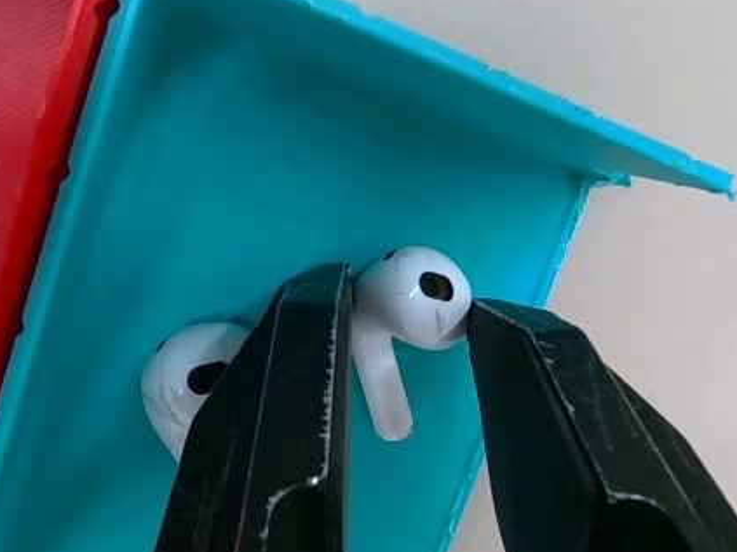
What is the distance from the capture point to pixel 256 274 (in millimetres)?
104

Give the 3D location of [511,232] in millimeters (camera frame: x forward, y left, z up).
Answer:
(118, -24, 7)

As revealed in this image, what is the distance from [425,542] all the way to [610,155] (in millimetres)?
76

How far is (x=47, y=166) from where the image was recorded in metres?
0.074

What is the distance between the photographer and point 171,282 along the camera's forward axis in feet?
0.322

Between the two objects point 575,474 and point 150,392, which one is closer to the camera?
point 575,474

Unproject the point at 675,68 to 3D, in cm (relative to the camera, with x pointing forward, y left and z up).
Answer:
(12.7, -5.7, 3.8)

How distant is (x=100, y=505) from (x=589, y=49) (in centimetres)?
11.1

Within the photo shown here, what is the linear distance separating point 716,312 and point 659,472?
0.289ft

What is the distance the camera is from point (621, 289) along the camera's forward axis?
0.437 feet

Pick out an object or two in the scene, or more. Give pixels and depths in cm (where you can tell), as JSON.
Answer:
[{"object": "blue tray", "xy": [260, 291]}, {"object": "earbuds", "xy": [410, 302], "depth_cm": 9.5}]

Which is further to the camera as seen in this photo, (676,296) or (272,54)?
(676,296)

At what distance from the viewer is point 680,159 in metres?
0.090

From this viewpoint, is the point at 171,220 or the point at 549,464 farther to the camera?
the point at 171,220

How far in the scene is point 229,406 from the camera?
6.7cm

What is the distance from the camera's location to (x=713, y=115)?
5.17 inches

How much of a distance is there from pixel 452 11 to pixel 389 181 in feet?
0.101

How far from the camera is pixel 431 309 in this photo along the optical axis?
96 millimetres
